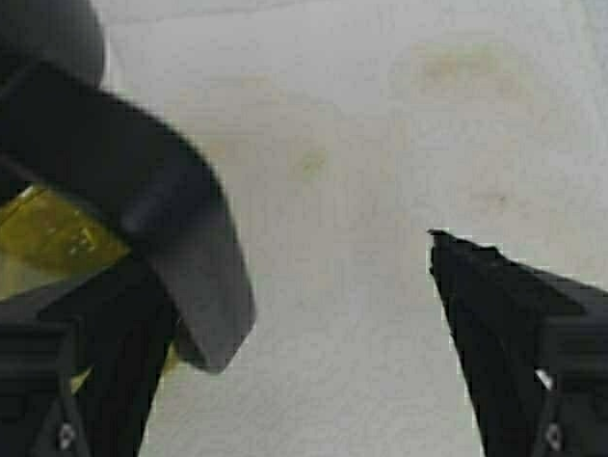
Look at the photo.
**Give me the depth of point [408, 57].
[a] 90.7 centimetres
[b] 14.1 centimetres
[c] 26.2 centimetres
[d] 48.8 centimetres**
[c]

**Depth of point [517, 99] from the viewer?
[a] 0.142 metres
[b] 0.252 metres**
[b]

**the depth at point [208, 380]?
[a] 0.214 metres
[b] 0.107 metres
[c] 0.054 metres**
[a]

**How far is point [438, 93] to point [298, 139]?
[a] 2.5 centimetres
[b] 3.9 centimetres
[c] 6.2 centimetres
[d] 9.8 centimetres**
[c]

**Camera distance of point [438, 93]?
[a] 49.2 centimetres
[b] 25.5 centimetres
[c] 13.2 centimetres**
[b]

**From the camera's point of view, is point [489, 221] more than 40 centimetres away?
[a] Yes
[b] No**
[b]

